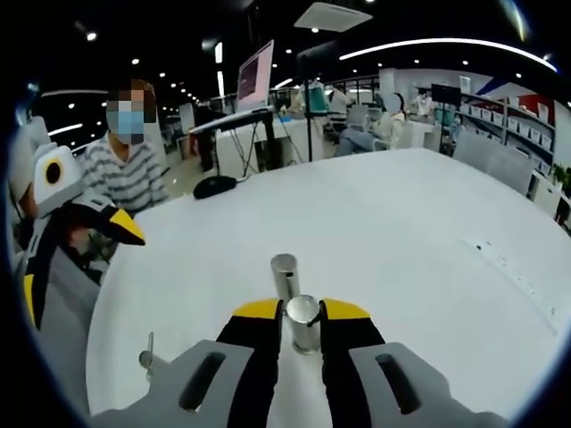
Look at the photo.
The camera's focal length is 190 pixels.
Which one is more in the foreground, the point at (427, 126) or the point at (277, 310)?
The point at (277, 310) is closer.

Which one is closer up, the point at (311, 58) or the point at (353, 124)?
The point at (311, 58) is in front.

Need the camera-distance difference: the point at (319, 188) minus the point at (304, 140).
Around -1.49 metres, I think.

